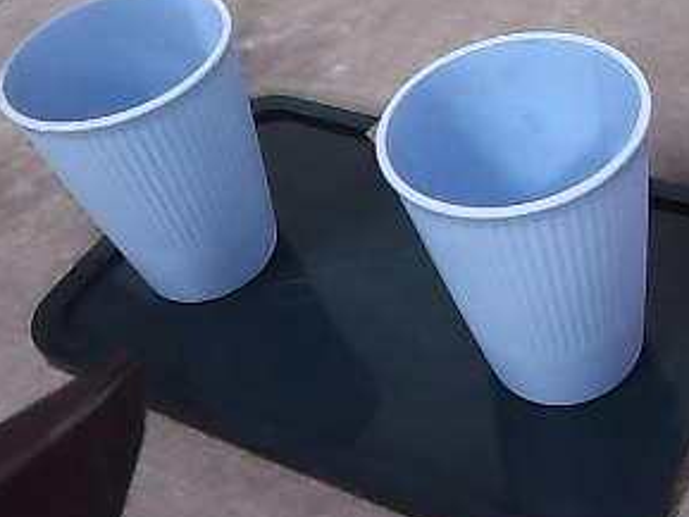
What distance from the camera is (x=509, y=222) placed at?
0.953 ft

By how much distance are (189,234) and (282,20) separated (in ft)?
0.649

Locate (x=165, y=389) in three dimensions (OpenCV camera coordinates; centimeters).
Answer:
(-6.4, 4.7, 41.7)

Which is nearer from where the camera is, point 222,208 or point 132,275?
point 222,208

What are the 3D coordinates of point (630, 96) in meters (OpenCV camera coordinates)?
(0.084, -0.047, 0.308)

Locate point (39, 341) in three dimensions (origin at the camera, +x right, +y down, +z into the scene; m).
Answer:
(-0.118, 0.031, 0.451)

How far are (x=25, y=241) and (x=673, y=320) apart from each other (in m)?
0.286

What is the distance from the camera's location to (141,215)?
0.399 m

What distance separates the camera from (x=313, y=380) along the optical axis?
402mm

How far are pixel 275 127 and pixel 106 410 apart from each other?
0.398 metres

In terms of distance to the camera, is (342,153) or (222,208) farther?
(342,153)

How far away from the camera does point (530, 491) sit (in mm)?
348

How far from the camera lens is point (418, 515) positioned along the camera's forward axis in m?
0.355

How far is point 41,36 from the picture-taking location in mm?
410

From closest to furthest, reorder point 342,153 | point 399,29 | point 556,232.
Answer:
point 556,232
point 342,153
point 399,29

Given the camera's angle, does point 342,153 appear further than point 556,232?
Yes

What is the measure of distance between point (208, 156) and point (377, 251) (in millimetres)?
84

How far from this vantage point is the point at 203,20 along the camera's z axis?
0.402 meters

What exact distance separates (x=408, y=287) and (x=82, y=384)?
0.305 meters

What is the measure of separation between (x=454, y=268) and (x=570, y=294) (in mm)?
36

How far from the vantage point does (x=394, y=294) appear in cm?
41.8

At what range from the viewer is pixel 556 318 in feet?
1.066

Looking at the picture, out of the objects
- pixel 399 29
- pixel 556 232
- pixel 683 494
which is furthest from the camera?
pixel 399 29
